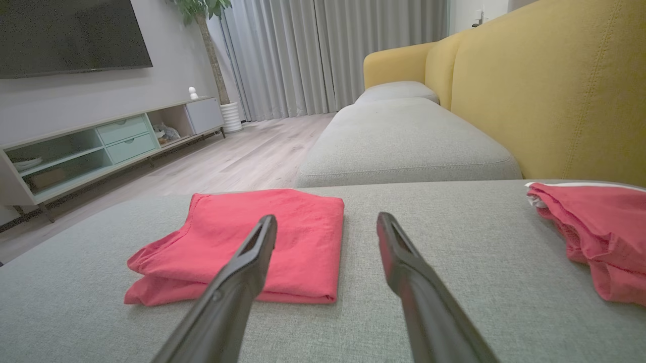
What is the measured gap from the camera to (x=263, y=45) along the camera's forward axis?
3.42 meters

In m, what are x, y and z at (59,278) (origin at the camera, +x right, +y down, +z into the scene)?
(-0.349, 0.101, 0.311)

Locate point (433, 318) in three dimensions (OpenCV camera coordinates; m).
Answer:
(0.028, 0.030, 0.062)

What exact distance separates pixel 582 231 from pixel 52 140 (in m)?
2.46

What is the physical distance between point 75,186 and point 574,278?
7.535 ft

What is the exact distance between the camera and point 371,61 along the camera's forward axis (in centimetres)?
254.6

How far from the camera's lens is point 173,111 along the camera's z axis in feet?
8.15

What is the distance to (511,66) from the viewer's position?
637mm

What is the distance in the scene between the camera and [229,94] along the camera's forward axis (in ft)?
11.81

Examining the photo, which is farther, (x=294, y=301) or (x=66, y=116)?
(x=66, y=116)

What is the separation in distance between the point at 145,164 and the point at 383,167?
262.4 centimetres

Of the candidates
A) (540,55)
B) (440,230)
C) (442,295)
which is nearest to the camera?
(442,295)

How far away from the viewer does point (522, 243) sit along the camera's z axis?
0.801ft

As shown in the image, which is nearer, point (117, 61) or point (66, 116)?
point (66, 116)

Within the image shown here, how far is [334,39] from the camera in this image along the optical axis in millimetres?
3181

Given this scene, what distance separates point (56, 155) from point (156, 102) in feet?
3.72

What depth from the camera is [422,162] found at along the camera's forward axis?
576 millimetres

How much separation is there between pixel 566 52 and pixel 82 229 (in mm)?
956

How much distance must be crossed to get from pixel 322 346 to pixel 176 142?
8.764 ft

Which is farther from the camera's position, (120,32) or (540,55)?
(120,32)

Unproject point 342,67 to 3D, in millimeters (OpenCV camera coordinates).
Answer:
(260, -1792, 3311)

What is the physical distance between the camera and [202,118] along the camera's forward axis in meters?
2.65

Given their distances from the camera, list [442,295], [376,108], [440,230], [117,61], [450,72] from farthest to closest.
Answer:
[117,61] → [450,72] → [376,108] → [440,230] → [442,295]
